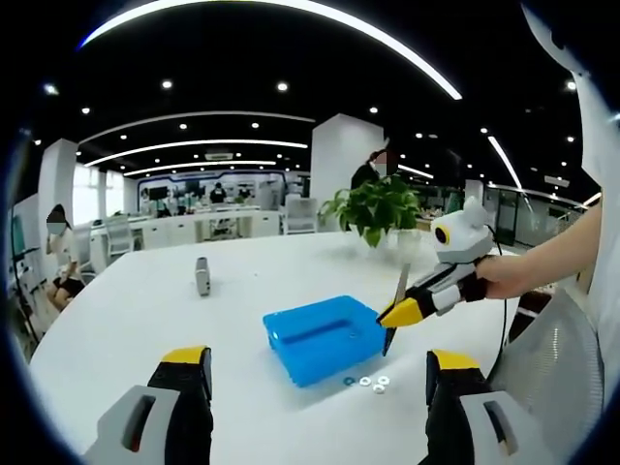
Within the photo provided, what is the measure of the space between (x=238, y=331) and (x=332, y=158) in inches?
129.48

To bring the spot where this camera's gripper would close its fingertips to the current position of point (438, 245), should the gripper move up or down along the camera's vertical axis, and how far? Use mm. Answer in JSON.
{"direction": "up", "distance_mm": 68}

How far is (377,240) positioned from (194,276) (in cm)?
62.5

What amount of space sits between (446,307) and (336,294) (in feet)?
1.03

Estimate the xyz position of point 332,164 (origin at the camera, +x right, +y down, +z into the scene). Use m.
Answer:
(0.171, -1.445, 3.144)

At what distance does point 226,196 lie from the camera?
4509mm

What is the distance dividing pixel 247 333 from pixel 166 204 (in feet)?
17.71

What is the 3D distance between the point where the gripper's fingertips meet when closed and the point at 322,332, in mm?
237

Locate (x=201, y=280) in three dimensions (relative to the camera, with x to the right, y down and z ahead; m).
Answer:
(-0.287, 0.067, 0.421)

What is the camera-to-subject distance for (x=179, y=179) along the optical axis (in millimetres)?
4102

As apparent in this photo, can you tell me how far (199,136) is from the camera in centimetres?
344.0

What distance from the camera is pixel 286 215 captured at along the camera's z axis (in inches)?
105.92

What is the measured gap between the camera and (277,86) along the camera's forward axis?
2181 mm

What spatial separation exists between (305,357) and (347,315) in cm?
12.7

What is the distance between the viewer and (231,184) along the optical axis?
4.52 metres

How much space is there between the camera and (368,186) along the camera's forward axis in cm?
74.3

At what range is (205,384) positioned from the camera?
69mm

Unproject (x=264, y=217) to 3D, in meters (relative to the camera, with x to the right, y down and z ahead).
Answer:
(-0.783, -0.473, 2.691)

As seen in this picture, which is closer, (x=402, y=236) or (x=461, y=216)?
(x=461, y=216)

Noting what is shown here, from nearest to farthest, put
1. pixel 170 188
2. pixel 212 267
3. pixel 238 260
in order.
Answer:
pixel 212 267 → pixel 238 260 → pixel 170 188

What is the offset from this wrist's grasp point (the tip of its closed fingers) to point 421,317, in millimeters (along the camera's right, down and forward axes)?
(109, 15, 89)

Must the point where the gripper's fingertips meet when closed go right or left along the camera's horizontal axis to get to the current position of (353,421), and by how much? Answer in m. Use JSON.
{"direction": "right", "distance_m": 0.031}

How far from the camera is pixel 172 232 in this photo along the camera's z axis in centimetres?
198.5

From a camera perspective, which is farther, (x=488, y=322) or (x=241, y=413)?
(x=488, y=322)

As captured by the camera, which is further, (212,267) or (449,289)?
(212,267)

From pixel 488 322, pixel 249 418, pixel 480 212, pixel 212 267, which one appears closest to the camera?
pixel 249 418

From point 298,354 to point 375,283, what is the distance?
34.5 centimetres
